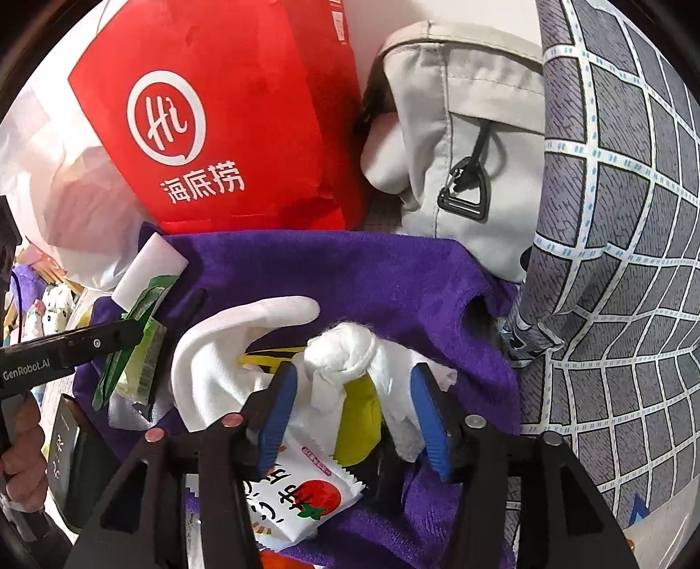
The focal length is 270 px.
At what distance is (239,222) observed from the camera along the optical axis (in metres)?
0.216

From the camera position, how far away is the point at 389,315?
181 mm

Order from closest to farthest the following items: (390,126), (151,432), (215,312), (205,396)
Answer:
(151,432) < (205,396) < (390,126) < (215,312)

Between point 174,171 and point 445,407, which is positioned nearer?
point 445,407

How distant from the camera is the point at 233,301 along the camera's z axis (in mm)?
217

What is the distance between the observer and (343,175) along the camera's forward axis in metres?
0.190

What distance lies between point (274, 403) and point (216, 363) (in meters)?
0.035

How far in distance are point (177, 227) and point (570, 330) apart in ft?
1.132

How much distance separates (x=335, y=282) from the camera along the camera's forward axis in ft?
0.666

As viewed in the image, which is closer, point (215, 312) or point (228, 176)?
point (228, 176)

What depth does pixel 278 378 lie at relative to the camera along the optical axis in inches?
3.84

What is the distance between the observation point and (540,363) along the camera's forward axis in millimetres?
115

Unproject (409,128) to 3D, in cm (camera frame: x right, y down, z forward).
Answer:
(3.6, -9.7, 14.7)

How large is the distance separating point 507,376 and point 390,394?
0.062 m

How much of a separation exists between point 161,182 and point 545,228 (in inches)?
11.04

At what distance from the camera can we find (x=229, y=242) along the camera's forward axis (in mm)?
223

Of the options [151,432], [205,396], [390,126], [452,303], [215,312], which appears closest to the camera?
[151,432]

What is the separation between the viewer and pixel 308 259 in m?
0.207

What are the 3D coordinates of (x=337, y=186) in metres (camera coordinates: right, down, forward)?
(-0.009, -0.070, 0.188)

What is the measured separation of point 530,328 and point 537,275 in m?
0.030

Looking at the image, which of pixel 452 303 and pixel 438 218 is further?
pixel 438 218

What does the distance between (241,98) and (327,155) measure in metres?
0.069

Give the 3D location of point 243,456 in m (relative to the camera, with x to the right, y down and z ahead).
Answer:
(-0.030, 0.048, 0.061)
